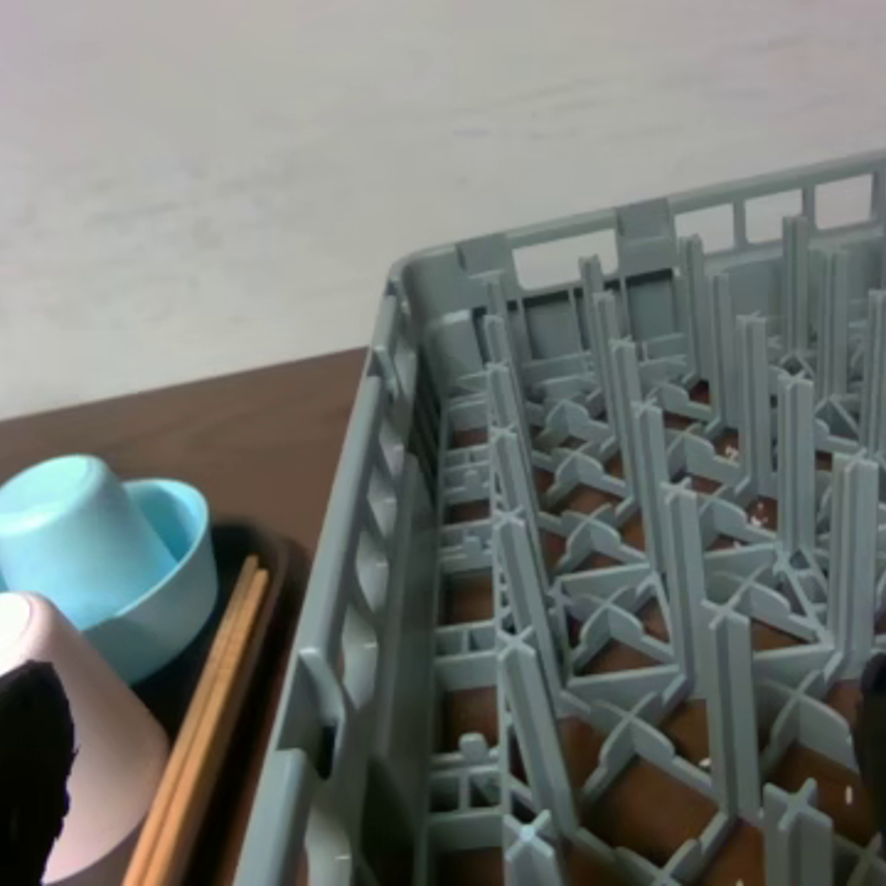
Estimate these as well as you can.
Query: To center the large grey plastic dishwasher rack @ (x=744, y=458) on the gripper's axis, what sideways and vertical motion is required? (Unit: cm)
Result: The alignment correction needed for the large grey plastic dishwasher rack @ (x=744, y=458) in the end effector's frame is 14 cm to the right and 9 cm down.
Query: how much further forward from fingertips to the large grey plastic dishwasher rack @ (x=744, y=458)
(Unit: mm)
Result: Approximately 269 mm.
